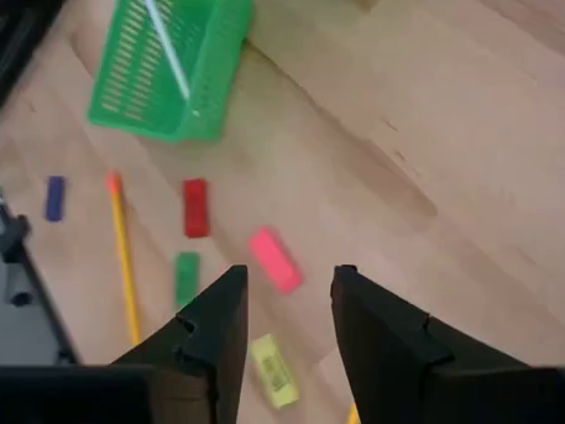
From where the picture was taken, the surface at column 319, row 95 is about 30.6 centimeters away.
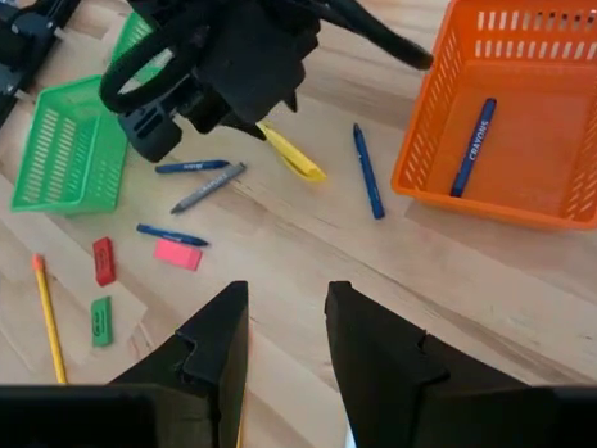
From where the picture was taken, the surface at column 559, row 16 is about 29.5 centimeters away.
